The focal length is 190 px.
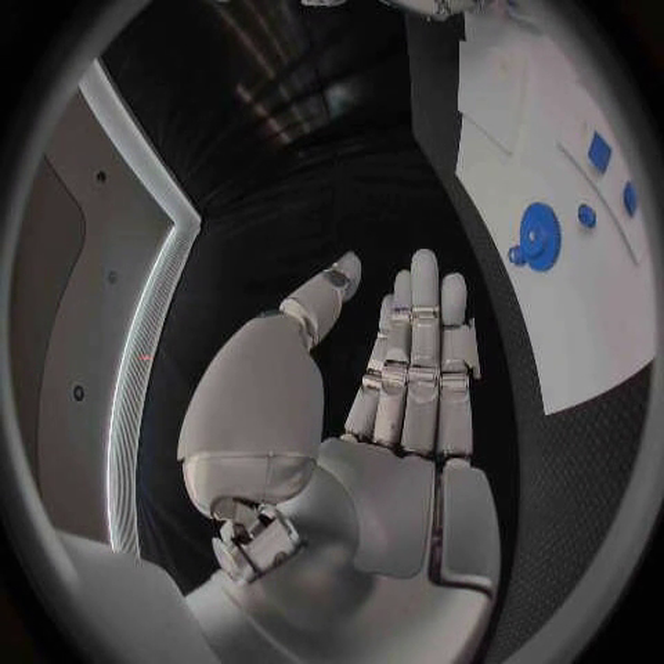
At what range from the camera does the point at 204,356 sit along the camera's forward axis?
865mm

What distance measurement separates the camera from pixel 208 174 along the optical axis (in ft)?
3.490

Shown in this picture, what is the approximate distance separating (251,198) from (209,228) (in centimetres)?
47.6

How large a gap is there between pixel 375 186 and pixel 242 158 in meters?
0.911

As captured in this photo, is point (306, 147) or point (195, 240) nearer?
point (306, 147)

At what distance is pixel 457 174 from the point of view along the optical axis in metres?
0.274

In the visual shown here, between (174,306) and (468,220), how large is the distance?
176.0 centimetres

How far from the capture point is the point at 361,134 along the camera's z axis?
778 mm

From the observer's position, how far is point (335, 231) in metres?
0.757

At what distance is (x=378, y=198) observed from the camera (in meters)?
0.728

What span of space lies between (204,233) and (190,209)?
0.398m

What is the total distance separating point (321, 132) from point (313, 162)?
0.162 meters

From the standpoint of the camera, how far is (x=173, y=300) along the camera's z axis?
1206 millimetres

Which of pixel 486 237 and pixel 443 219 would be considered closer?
pixel 486 237

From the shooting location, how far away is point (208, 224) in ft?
4.280

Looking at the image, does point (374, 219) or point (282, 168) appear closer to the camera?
point (374, 219)

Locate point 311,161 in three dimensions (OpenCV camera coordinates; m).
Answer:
(-0.137, -0.807, 0.934)

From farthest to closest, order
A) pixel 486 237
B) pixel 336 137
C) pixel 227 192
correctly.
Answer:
1. pixel 227 192
2. pixel 336 137
3. pixel 486 237

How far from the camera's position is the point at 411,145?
29.39 inches

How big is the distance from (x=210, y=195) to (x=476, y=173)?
178.3 cm

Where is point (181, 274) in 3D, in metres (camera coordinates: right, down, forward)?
(-1.307, -0.392, 1.261)

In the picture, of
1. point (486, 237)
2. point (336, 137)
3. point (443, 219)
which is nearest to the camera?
point (486, 237)

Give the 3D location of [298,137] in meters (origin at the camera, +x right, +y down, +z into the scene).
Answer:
(-0.210, -0.881, 0.838)
